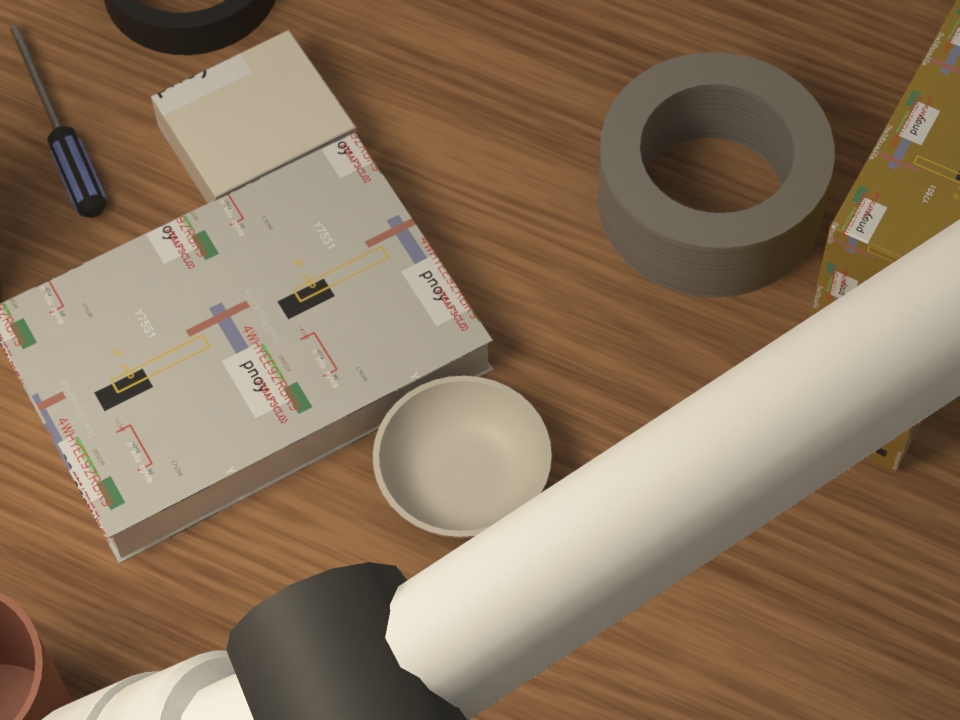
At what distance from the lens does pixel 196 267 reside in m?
1.107

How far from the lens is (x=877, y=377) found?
711 mm

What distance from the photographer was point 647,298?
112.9 centimetres

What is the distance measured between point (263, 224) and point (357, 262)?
0.171 feet

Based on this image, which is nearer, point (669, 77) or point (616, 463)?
point (616, 463)

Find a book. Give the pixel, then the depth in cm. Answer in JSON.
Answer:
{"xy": [238, 344], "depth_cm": 108.6}

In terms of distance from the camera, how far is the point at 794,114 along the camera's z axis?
3.682 ft

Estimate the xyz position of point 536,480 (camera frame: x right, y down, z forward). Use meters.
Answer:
(0.027, 0.057, 1.063)

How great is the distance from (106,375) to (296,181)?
0.456 feet

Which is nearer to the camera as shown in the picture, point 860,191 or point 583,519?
point 583,519

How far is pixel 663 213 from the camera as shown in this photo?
3.597ft

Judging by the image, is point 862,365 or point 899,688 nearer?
point 862,365

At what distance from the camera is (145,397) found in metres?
1.073

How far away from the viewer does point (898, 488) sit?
3.534 feet

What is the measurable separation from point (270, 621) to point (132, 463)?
0.366m

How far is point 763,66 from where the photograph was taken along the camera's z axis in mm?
1136

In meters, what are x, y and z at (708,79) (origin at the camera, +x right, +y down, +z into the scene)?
(0.114, -0.141, 1.133)

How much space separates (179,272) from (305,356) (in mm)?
79

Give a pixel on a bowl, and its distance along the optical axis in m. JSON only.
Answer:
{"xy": [461, 455], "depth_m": 1.085}
